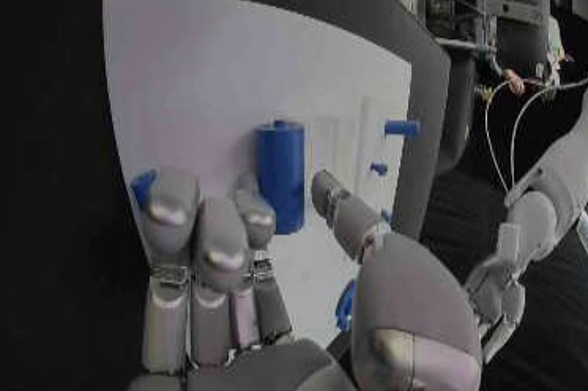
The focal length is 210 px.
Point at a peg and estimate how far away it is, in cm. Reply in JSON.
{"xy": [281, 172], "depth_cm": 13.2}
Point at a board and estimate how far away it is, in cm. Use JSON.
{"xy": [224, 62], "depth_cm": 11.1}
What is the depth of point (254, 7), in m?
0.110
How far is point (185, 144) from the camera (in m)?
0.112
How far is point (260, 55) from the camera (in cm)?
12.5
